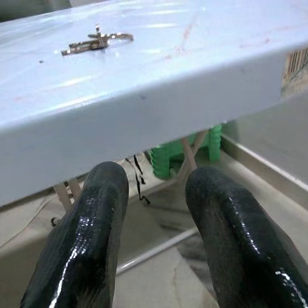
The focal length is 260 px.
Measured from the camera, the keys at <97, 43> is 24 cm away.
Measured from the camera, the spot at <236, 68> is 18 cm away.
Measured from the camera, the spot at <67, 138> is 15 cm away.
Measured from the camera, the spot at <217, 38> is 22 cm away.
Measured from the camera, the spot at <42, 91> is 16 cm away.
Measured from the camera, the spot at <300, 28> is 21 cm away.
